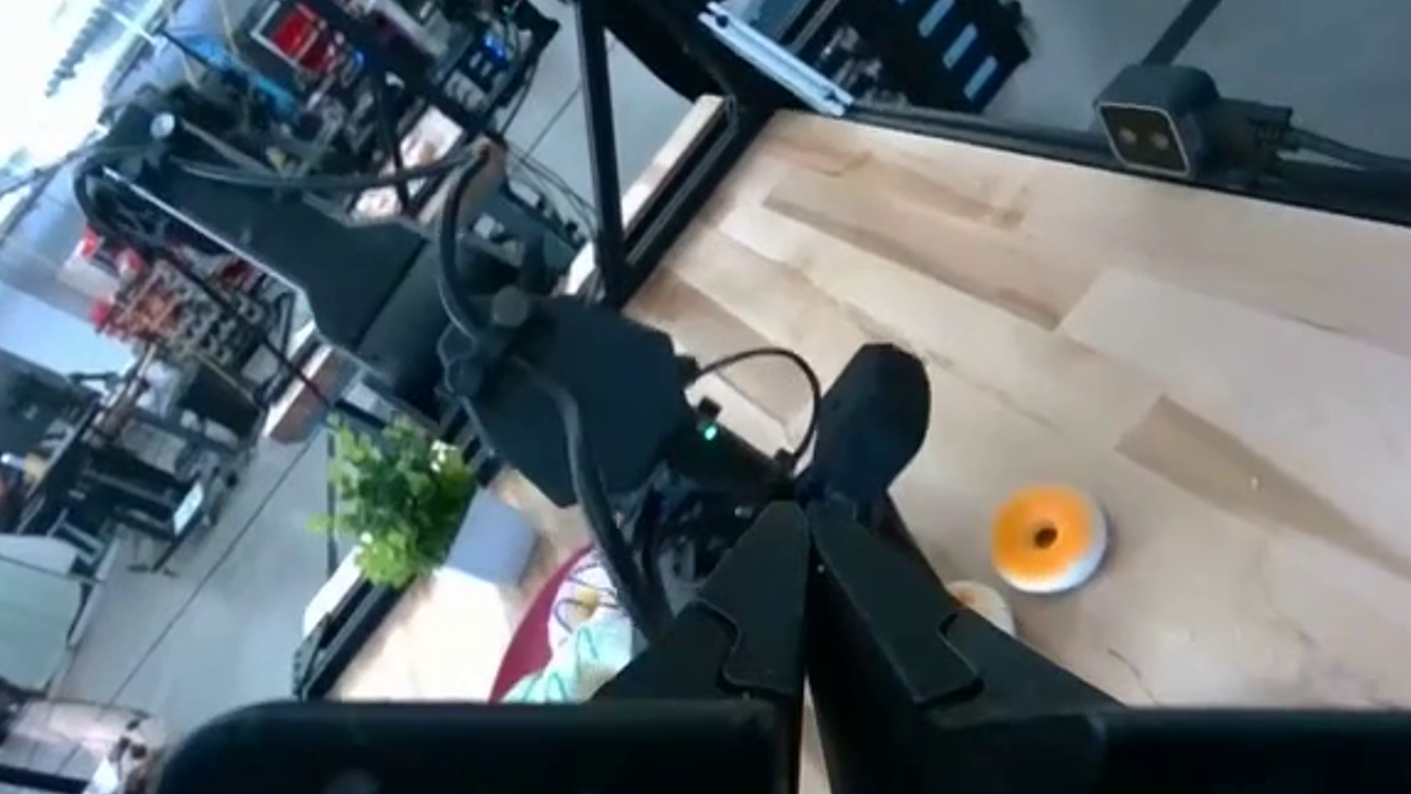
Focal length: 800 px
Prompt: Depth reading at the orange donut at (1048, 527)? I need it in centimetres.
Response: 34

Prompt: gripper aperture needed for the orange donut at (1048, 527)? I need it in centimetres.
Response: 5

